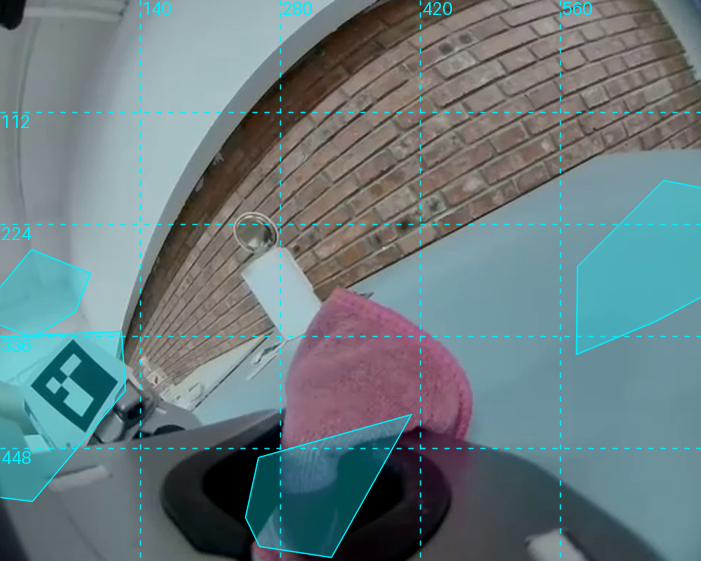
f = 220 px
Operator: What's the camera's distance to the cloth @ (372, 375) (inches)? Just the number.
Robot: 3.3
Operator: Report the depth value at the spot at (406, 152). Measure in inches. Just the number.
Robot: 21.3
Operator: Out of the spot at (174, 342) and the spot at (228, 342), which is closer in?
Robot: spot at (228, 342)
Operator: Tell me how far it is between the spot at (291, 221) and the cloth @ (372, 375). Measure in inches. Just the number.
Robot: 26.5
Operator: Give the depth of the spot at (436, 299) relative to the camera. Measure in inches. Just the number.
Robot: 11.8
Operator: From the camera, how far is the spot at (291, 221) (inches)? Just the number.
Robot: 26.9
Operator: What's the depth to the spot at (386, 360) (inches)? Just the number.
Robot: 3.5
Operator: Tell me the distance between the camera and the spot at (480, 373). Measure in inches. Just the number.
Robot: 5.8
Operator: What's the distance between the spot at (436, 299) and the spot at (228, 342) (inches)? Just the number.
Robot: 40.9
